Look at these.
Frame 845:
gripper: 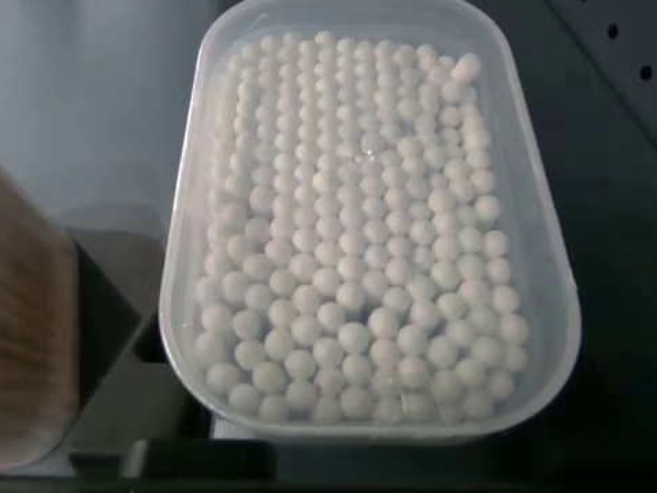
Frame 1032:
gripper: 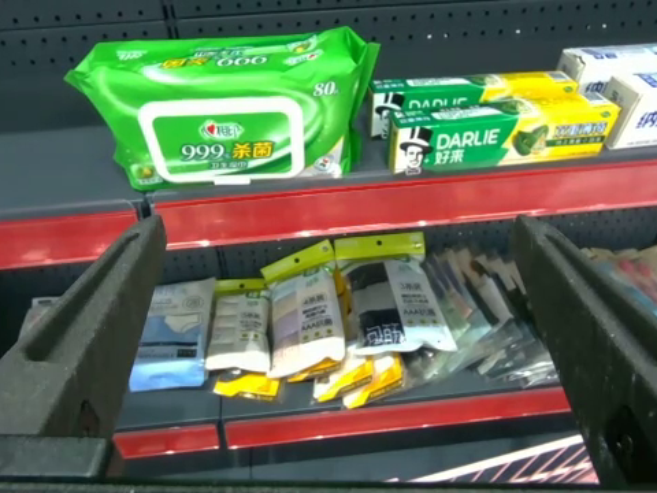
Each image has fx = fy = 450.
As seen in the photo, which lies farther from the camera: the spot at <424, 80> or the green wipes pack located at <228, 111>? It's the spot at <424, 80>.
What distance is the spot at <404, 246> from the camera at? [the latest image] Maybe 823 mm.
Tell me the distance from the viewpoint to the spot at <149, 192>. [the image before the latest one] Looks like 178 mm.
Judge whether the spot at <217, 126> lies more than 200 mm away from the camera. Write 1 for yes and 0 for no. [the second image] 1
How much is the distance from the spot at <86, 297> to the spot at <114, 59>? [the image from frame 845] 120 mm or so.
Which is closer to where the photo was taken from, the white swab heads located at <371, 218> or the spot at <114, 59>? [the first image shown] The white swab heads located at <371, 218> is closest.
